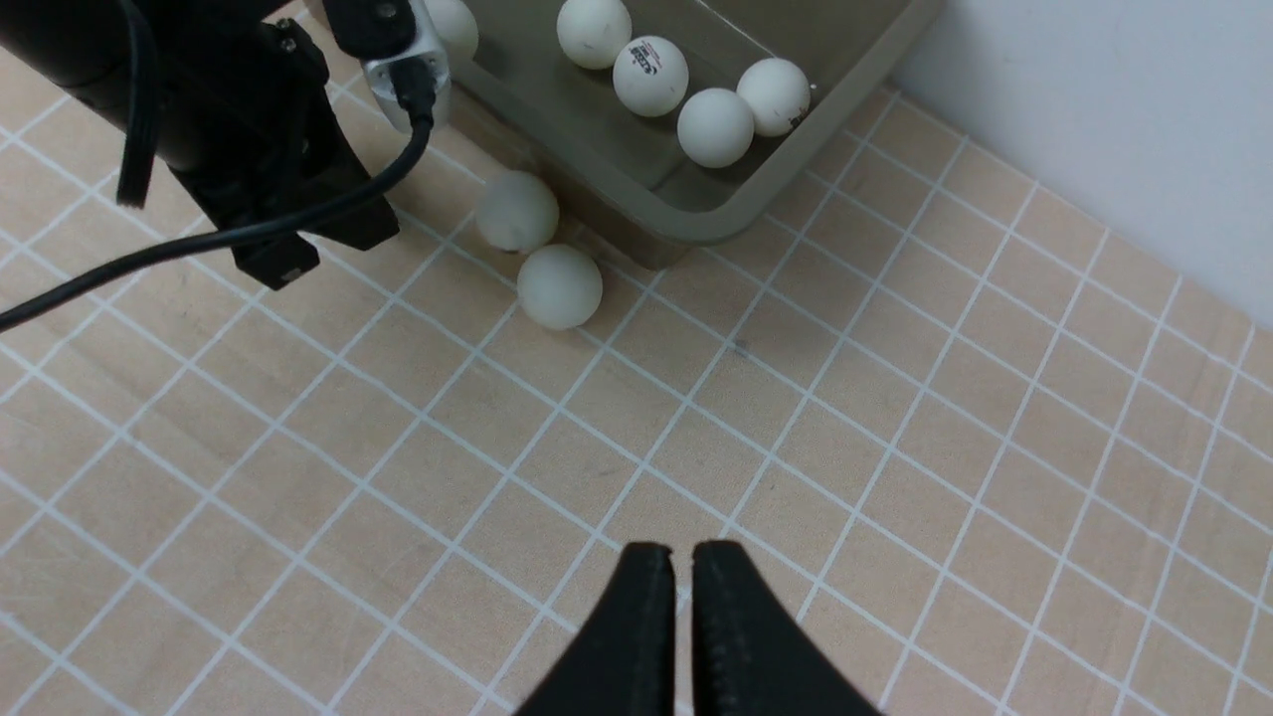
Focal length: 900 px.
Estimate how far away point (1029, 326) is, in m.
0.486
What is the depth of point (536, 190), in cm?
43.9
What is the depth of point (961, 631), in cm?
41.2
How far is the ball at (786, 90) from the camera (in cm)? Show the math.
Actual span ~ 3.3 cm
Endpoints: (751, 107), (807, 81)
Apparent span = sqrt((807 - 751)**2 + (107 - 81)**2) = 62 px
Depth = focal length * actual span / apparent span = 900 * 3.3 / 62 = 47.9 cm
